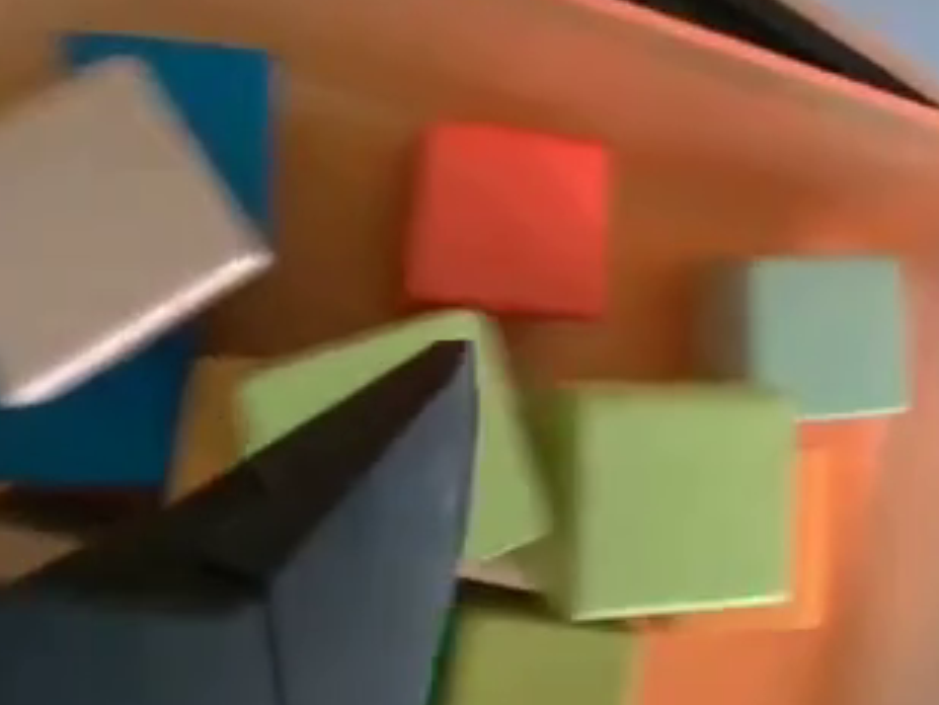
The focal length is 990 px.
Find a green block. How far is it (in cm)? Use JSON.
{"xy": [670, 457], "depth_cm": 14.4}
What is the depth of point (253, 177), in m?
0.15
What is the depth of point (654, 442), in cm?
14.4
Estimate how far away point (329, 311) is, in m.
0.18
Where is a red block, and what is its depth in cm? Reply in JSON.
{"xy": [515, 186], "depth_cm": 16.2}
